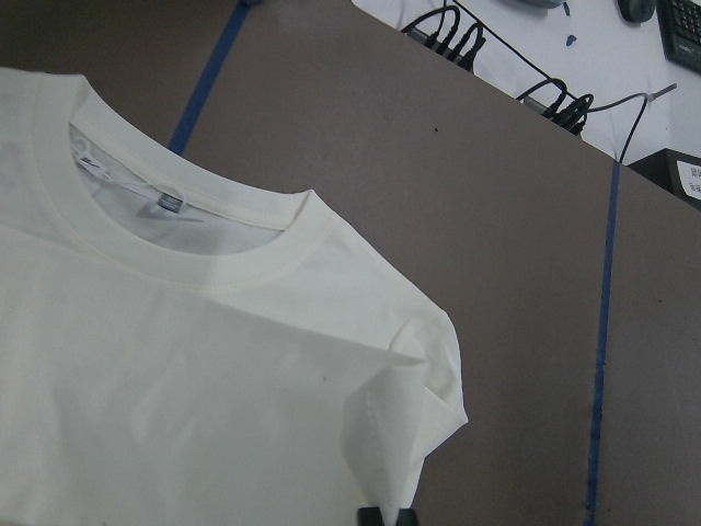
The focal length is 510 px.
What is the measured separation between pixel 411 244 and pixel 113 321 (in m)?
0.218

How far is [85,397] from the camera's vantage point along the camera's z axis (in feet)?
0.913

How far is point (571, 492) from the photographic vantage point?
0.407 meters

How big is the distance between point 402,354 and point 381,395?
0.176m

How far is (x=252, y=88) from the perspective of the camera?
373 mm

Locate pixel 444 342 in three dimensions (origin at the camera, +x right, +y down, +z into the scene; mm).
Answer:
(71, 59, 390)

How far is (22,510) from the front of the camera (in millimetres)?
253

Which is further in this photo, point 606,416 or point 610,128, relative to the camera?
point 610,128

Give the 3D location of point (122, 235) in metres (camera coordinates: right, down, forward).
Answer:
(-0.139, -0.019, 0.309)

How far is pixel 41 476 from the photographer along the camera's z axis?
260mm

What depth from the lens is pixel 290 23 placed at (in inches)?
15.86

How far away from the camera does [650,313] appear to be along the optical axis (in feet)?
1.645

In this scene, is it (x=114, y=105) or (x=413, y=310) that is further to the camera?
(x=413, y=310)

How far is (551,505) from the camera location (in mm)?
396

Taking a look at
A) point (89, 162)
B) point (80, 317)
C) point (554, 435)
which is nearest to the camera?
point (80, 317)

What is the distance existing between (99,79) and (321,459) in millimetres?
282

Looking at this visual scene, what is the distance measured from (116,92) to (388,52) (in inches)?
8.91

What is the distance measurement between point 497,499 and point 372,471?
0.245 metres

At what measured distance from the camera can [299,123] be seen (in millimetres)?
383

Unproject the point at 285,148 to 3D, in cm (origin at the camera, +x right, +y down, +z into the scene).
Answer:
(-4.8, -8.6, 37.2)

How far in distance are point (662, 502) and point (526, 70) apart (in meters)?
0.513

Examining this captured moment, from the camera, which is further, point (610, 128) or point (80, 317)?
point (610, 128)

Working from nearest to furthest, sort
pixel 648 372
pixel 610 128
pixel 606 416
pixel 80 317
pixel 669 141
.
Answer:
pixel 80 317, pixel 606 416, pixel 648 372, pixel 610 128, pixel 669 141
